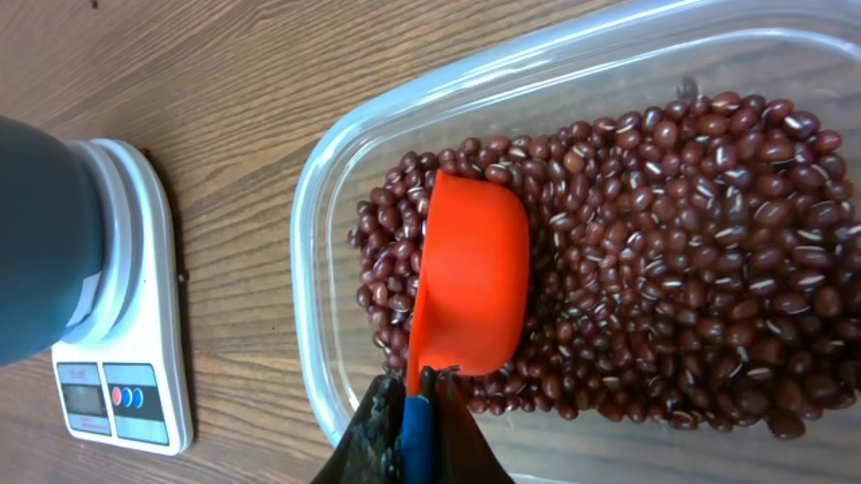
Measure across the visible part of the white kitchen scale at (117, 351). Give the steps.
Physical size ≈ 21.3 cm
Edge pixels: (96, 140), (128, 446)
Size in the image = √((128 - 96)² + (446 - 140)²) = 308 px
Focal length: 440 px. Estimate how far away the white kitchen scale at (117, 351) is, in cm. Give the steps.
Distance = focal length × physical size / size in the image = 440 × 21.3 / 308 = 30.4 cm
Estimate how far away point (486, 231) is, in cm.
12.2
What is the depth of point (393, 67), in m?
0.213
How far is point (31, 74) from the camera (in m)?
0.427
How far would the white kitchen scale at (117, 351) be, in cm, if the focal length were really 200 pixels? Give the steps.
Distance = focal length × physical size / size in the image = 200 × 21.3 / 308 = 13.8 cm
